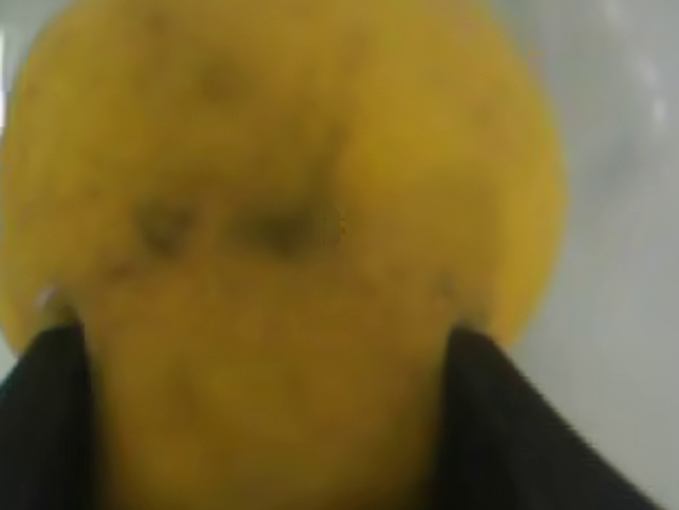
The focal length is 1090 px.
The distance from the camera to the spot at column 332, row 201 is 3.9 in.
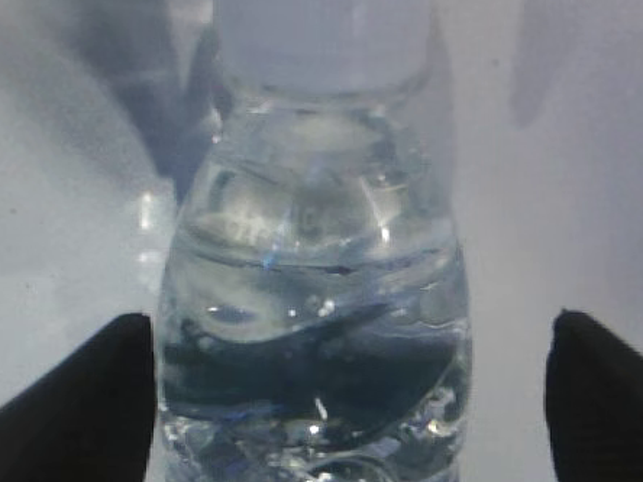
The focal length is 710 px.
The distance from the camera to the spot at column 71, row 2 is 4.9 in.
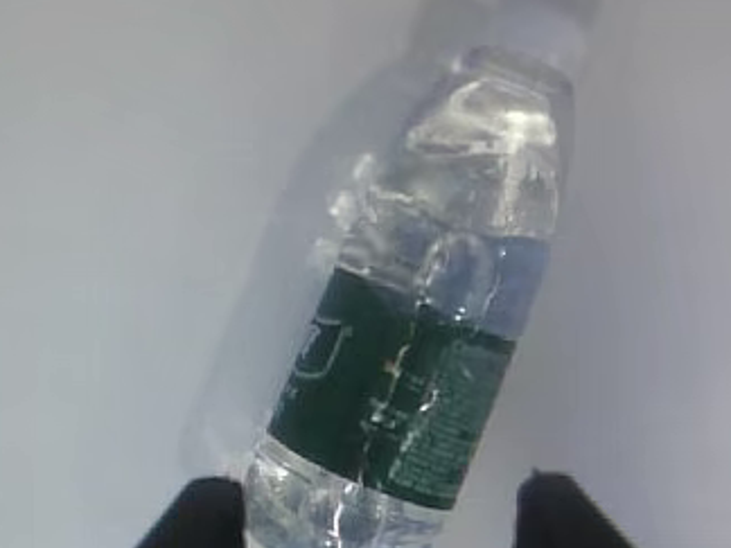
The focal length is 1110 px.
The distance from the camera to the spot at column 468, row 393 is 12.2 in.
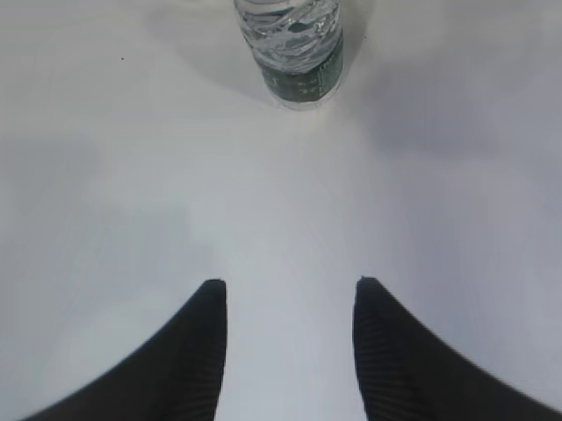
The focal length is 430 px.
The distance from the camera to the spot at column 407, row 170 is 12.6 in.
